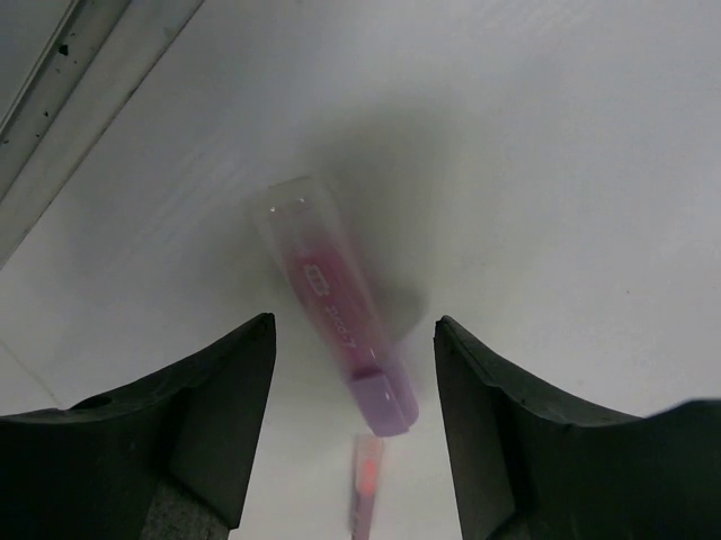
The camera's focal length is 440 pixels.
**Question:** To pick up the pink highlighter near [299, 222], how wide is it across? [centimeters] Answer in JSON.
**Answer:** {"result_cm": 2.1}

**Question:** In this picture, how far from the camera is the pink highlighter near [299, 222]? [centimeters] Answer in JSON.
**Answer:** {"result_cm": 13.4}

